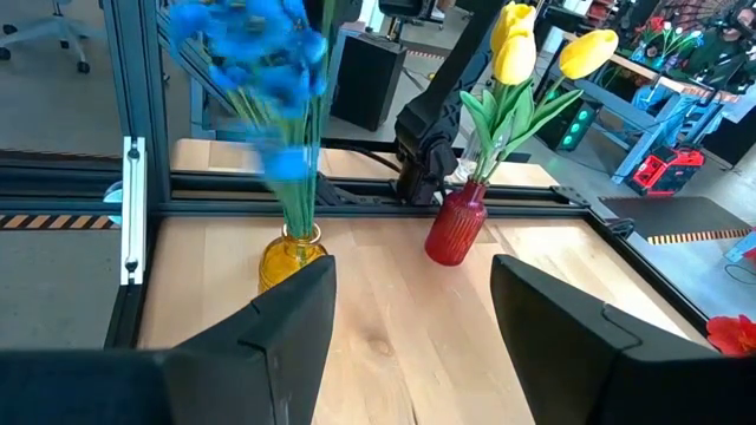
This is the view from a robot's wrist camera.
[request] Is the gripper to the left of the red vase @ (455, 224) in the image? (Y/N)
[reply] Y
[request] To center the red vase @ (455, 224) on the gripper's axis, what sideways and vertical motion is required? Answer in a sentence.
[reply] The sideways and vertical offset from the gripper's axis to the red vase @ (455, 224) is 9.1 centimetres right and 13.7 centimetres down.
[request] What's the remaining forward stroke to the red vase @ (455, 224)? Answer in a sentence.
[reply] Along where the gripper points, the separation between its tips and the red vase @ (455, 224) is 36.5 centimetres.
